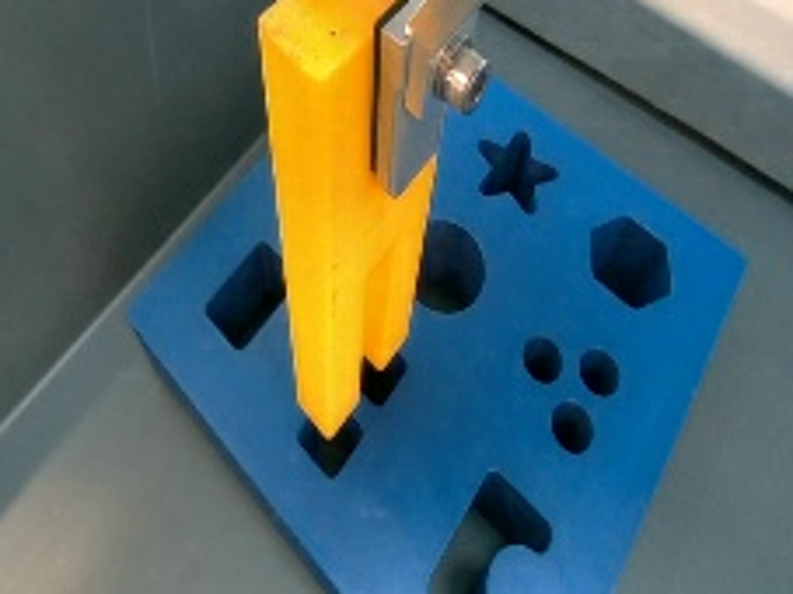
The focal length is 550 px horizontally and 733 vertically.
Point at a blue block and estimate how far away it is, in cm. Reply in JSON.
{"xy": [511, 508], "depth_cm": 24.5}
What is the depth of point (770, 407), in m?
0.296
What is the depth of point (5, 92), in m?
0.259
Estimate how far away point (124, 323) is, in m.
0.326
